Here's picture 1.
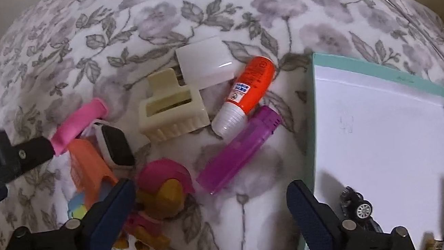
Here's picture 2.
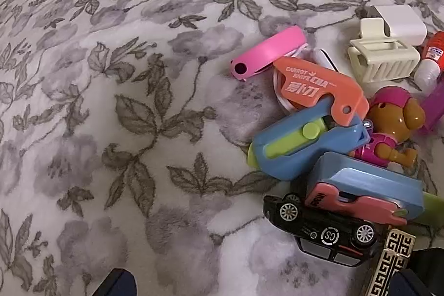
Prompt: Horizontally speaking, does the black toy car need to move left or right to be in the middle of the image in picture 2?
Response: left

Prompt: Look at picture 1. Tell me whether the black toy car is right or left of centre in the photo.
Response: right

